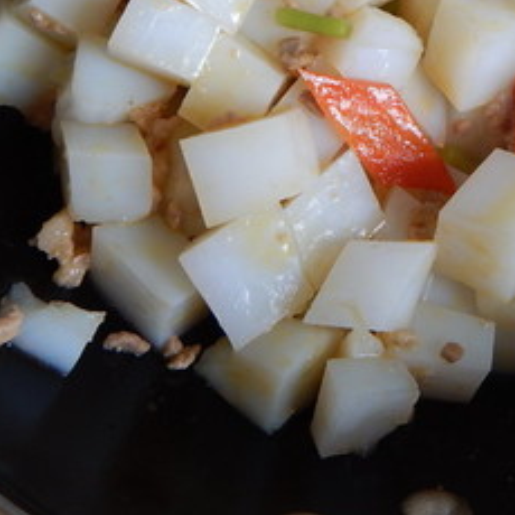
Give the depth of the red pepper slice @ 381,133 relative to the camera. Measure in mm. Roughly 265 mm from the viewpoint.
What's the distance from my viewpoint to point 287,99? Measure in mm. 265 mm.
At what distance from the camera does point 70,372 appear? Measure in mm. 247 mm from the camera.
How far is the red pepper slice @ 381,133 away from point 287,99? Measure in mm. I get 16 mm.
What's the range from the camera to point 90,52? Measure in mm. Approximately 257 mm.
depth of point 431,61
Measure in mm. About 270 mm.
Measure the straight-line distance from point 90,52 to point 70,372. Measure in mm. I get 49 mm.
